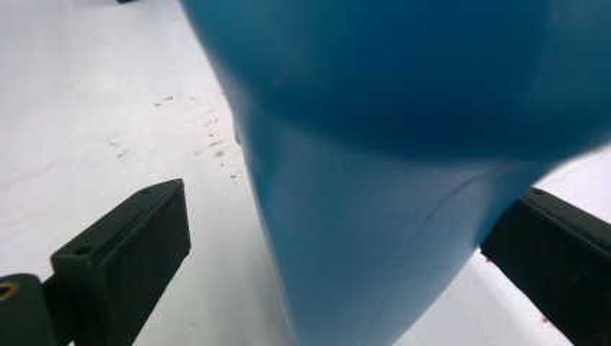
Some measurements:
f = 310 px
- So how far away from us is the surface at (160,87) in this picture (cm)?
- Around 26 centimetres
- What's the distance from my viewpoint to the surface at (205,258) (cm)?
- Around 17 centimetres
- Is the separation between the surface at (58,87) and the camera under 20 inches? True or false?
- True
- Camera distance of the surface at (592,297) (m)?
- Around 0.06 metres
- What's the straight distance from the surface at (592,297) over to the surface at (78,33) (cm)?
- Around 41 centimetres
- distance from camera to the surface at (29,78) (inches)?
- Around 11 inches
